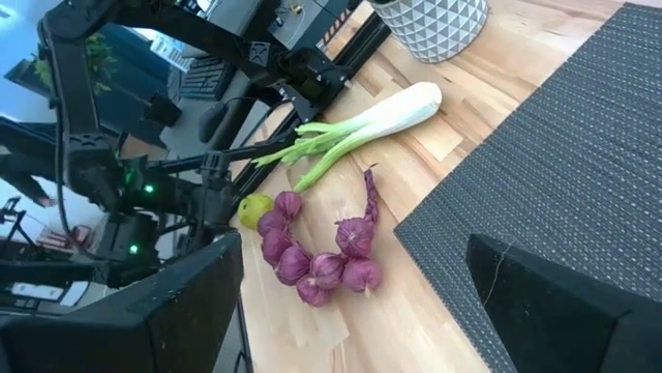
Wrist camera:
Looking at the image, the patterned pot at column 435, row 26 is positioned relative to the leek in this vertical direction: up.
To come in line with the gripper, the leek has to travel across the image to the left.
Looking at the gripper, you'd find the patterned pot at column 435, row 26 off to the right in this shot.
